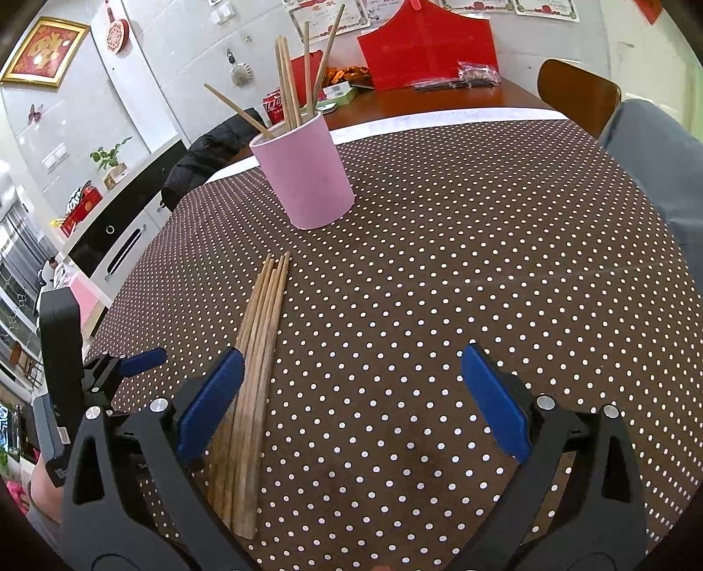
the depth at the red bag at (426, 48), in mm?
About 572 mm.
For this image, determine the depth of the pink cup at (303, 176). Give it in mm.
About 247 mm.
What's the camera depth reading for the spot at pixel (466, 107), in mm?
About 434 mm.
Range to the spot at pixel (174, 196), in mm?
About 613 mm.
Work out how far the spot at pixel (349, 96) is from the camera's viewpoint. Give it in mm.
About 721 mm.
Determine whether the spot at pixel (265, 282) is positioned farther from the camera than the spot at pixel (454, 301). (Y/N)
Y.
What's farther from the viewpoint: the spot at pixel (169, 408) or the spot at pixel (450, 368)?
The spot at pixel (450, 368).
